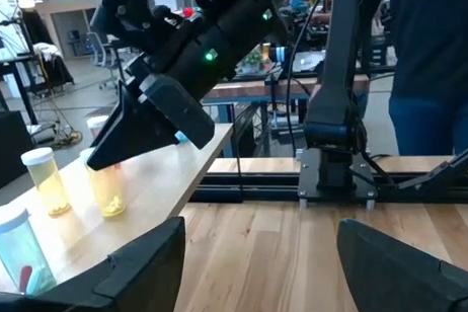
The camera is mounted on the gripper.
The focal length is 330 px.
- Which direction should the white cap @ (5, 218) be nudged, left or right, to bring it sideways toward the yellow bottle @ (106, 177) in the picture?
[A] right
[B] left
- A
- If the camera faces along -z, as in OpenGL, which would have the larger z coordinate, the yellow bottle @ (106, 177) or the white cap @ (5, 218)?
[A] the white cap
[B] the yellow bottle
- A
- Which direction, left or right, would the white cap @ (5, 218) need to go to end up on the other side of the yellow bottle @ (106, 177) as seen by the camera?
[A] left
[B] right
- B
